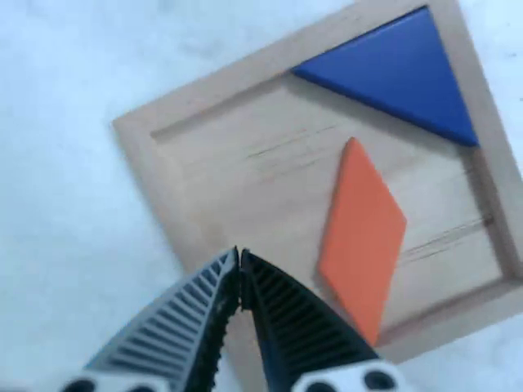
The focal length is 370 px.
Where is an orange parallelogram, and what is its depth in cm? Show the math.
Location: (360, 234)
Opposite edges: (322, 232), (399, 250)
Apparent size = sqrt((399 - 322)**2 + (250 - 232)**2) = 79 px
Physical size ~ 2.9 cm
Distance = focal length * physical size / apparent size = 370 * 2.9 / 79 = 13.6 cm
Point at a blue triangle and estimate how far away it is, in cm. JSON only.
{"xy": [393, 69], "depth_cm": 12.0}
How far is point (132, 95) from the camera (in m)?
0.130
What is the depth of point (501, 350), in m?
0.139
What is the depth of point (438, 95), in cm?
12.1
